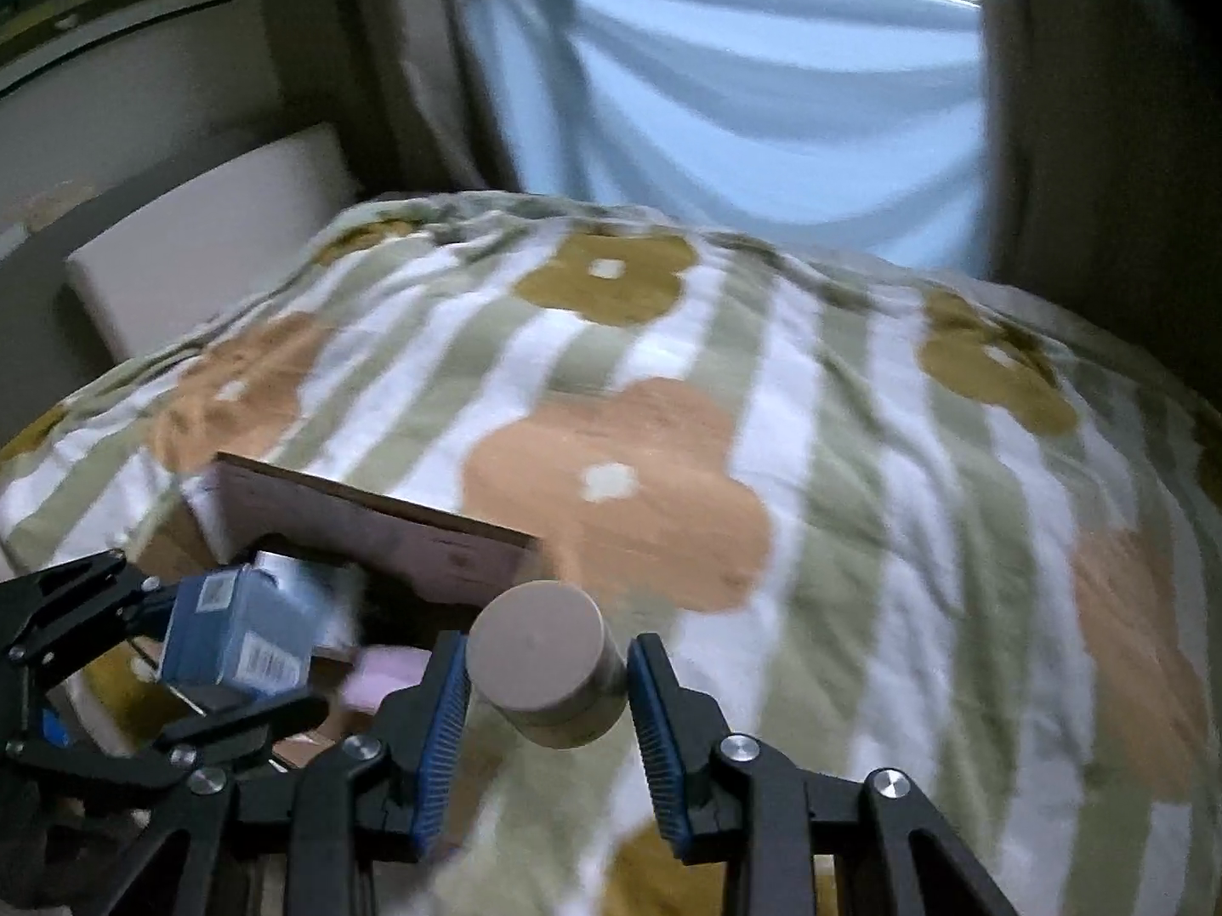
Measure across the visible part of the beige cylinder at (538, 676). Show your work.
Actual size: about 2.9 cm
Opposite edges: (504, 715), (599, 610)
Apparent size = sqrt((599 - 504)^2 + (715 - 610)^2) = 142 px
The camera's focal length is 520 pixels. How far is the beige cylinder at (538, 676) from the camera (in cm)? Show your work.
Depth = focal length * actual size / apparent size = 520 * 2.9 / 142 = 10.6 cm
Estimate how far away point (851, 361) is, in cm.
48.7
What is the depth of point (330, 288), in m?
0.638
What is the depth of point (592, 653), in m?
0.100
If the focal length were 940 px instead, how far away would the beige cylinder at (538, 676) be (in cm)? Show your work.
Depth = focal length * actual size / apparent size = 940 * 2.9 / 142 = 19.2 cm
